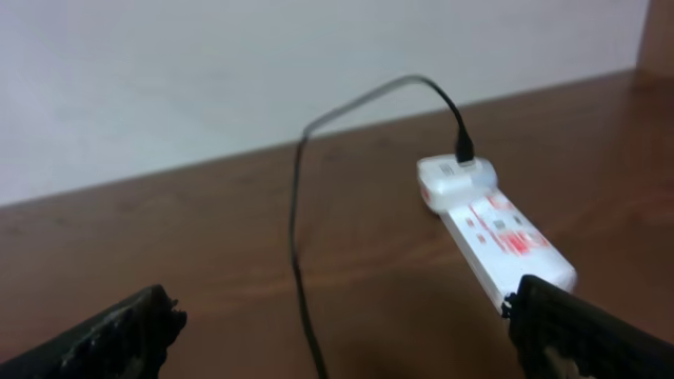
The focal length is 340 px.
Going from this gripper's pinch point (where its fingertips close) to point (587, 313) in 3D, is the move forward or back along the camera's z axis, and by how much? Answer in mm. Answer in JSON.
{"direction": "back", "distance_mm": 24}

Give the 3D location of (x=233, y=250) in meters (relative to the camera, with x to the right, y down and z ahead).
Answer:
(-0.115, 0.071, 0.391)

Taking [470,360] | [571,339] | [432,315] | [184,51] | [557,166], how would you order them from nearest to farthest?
[571,339] < [470,360] < [432,315] < [557,166] < [184,51]

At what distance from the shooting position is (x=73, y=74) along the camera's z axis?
1.735 feet

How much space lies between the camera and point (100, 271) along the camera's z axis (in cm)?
40.9

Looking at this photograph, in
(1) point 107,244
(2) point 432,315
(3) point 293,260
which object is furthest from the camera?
(1) point 107,244

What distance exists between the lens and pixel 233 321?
0.999ft

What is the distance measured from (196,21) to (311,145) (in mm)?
256

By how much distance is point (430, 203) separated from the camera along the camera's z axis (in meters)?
0.339

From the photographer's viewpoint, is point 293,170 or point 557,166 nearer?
point 557,166

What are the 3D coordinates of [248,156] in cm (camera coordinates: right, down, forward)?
(-15.1, -5.6, 60.2)

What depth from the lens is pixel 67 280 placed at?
40.6cm

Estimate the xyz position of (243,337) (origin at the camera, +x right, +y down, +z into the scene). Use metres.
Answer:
(-0.076, 0.127, 0.288)

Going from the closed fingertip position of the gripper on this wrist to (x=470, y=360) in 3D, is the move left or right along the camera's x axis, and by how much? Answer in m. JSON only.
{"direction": "right", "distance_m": 0.094}

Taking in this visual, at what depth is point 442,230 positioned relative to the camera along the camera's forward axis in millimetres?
348

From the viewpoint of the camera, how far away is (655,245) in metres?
0.282

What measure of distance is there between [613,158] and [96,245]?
0.659 metres

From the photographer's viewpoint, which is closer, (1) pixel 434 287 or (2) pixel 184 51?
(1) pixel 434 287

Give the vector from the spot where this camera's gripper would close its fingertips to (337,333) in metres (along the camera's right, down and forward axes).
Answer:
(0.003, 0.082, 0.178)

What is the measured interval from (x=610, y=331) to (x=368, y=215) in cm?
33.0

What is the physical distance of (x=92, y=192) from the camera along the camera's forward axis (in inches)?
24.11

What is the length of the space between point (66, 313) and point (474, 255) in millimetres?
414

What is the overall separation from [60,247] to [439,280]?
50.5 cm

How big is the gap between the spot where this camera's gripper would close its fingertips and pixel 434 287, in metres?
0.220

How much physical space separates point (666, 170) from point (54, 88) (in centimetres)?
82.6

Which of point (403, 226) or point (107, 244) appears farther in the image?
point (107, 244)

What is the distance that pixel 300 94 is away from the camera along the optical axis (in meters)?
0.579
